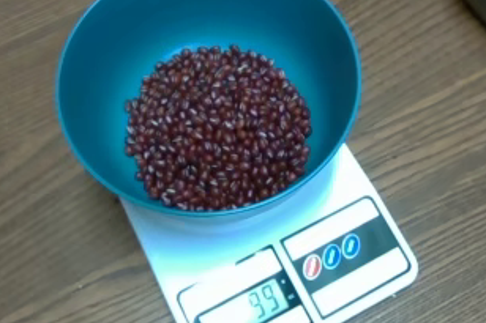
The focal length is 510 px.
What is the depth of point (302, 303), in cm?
32.1
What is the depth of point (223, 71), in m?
0.343
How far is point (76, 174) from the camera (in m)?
0.372
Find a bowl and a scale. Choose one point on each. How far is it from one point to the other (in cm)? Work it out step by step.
Bowl: at (209, 0), depth ≈ 33.8 cm
Scale: at (269, 274), depth ≈ 32.5 cm
Gap across the image ≈ 18.3 cm
Depth gap = 33.8 − 32.5 = 1.3 cm
Total distance = √(gap across the image² + depth gap²) = √(18.3² + 1.3²) = 18.3 cm
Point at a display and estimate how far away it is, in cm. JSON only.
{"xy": [257, 303], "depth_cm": 31.9}
